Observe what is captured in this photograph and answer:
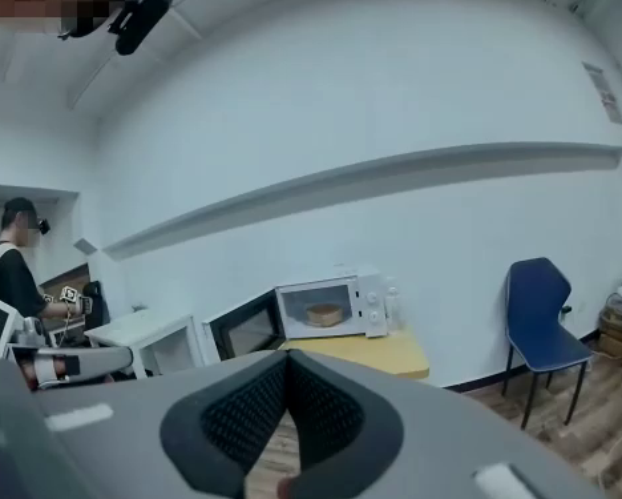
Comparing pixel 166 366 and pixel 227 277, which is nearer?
pixel 227 277

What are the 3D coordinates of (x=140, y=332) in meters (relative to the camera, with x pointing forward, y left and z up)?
(1.020, 1.148, -0.559)

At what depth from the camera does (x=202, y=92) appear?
116.0cm

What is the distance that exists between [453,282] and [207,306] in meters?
1.656

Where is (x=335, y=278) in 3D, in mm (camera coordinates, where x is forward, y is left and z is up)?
(767, -95, -112)

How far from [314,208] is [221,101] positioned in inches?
39.26

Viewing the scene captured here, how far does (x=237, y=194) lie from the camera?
1.114m

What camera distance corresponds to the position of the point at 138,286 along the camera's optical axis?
1.606 metres

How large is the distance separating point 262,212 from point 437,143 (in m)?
1.063

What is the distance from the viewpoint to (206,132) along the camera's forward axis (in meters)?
1.156

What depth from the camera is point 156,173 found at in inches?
50.48

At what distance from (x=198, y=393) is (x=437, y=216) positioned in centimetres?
123.6

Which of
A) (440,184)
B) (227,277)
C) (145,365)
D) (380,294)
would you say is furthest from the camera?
(145,365)

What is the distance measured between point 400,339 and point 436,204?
0.765 metres

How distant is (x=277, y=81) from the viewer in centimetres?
103.4

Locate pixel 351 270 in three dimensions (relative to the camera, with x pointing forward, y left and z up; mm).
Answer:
(842, -172, -89)

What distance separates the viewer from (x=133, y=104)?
4.526ft

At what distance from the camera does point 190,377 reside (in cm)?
6.7

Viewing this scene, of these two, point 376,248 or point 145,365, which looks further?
point 145,365

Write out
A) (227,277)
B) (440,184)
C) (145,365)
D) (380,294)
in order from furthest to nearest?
(145,365) > (227,277) > (440,184) > (380,294)

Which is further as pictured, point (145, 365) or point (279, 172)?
point (145, 365)

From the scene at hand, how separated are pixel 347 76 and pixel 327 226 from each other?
884 millimetres

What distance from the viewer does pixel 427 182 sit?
3.360 ft
